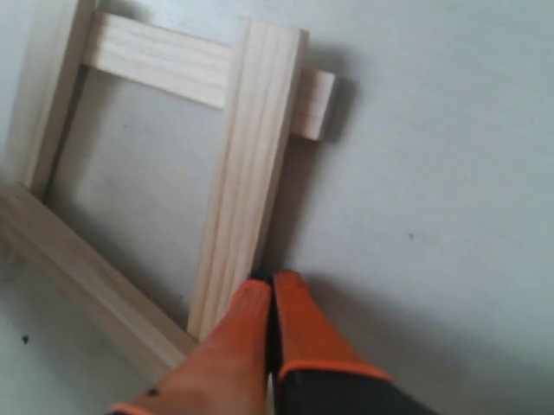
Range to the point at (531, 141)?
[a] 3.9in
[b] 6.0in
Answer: [a] 3.9in
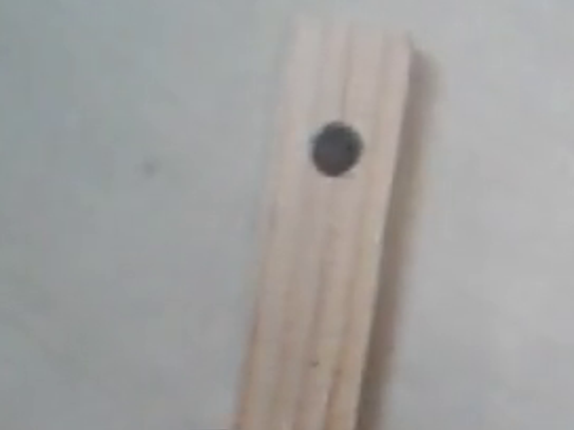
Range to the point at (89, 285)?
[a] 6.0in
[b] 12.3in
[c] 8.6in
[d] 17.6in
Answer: [a] 6.0in
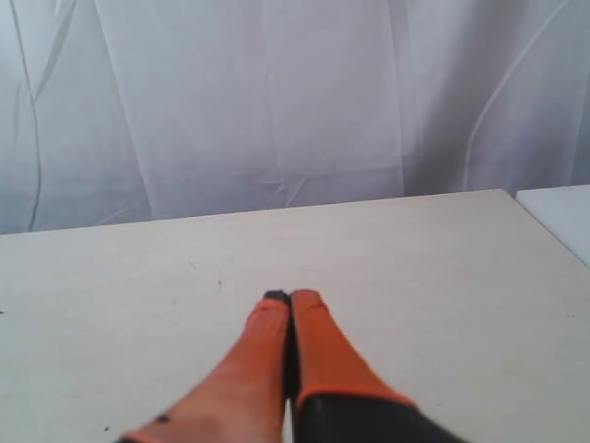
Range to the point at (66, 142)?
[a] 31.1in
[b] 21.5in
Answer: [a] 31.1in
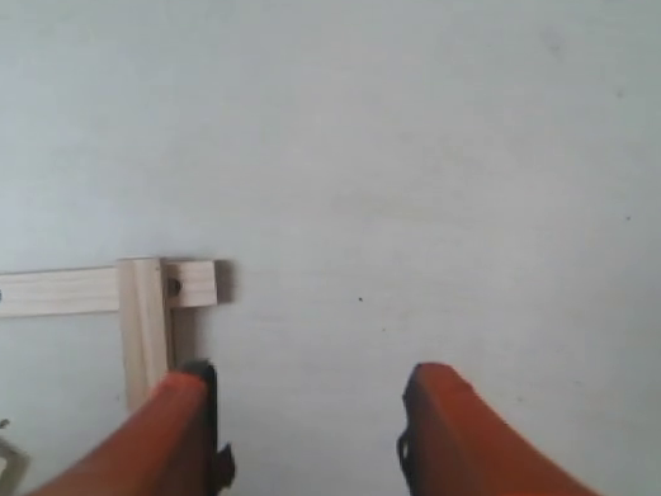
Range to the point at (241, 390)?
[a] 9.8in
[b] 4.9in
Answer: [a] 9.8in
